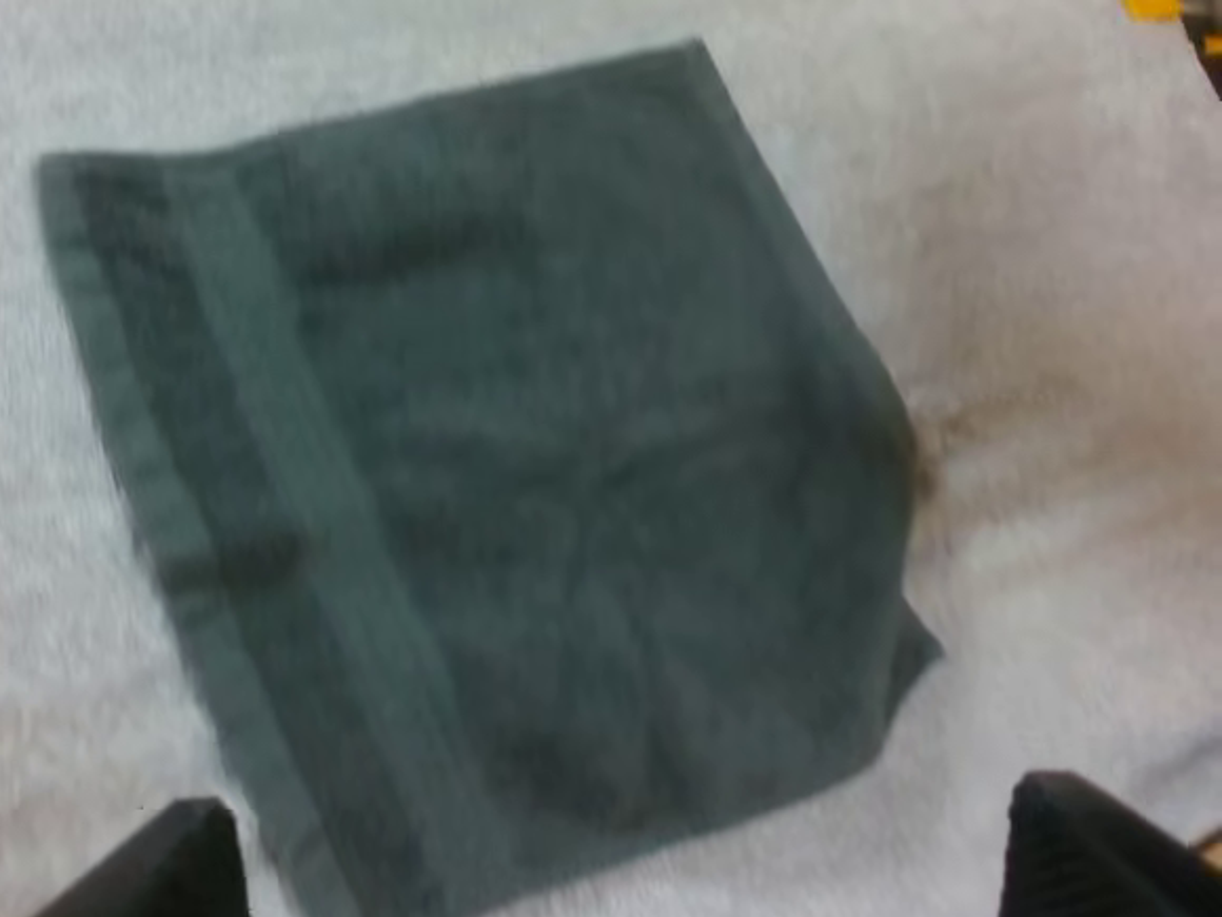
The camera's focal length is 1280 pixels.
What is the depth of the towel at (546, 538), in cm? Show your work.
Real size ≈ 28.0 cm
Endpoints: (371, 114), (671, 838)
Size in pixels = sqrt((671 - 371)^2 + (838 - 114)^2) = 784 px
Distance = focal length * real size / size in pixels = 1280 * 28.0 / 784 = 45.7 cm
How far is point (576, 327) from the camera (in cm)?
47.7
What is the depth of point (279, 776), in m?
0.398
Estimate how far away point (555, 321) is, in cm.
47.4
